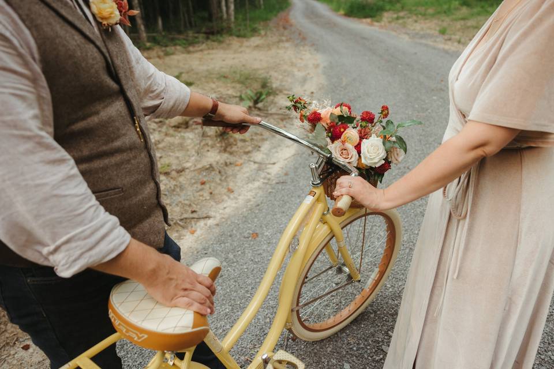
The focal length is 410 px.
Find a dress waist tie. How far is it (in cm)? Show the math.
Position in the image: (459, 214)
Edges: (438, 314), (475, 164)
Apparent size = √((475 - 438)² + (314 - 164)²) = 154 px
Real size ≈ 35.1 cm
Distance from the camera = focal length · real size / apparent size = 410 · 35.1 / 154 = 93.4 cm
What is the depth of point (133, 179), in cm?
79.0
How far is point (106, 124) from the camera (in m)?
0.724
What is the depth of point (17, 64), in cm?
58.2
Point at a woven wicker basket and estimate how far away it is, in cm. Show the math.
Position in the image: (333, 184)
Edges: (325, 179), (363, 205)
Apparent size = √((363 - 325)² + (205 - 179)²) = 46 px
Real size ≈ 13.2 cm
Distance from the camera = focal length · real size / apparent size = 410 · 13.2 / 46 = 117.7 cm
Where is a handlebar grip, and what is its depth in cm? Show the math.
Position in the image: (220, 124)
Edges: (202, 122), (246, 126)
Apparent size = √((246 - 202)² + (126 - 122)²) = 44 px
Real size ≈ 12.2 cm
Distance from the camera = focal length · real size / apparent size = 410 · 12.2 / 44 = 113.7 cm
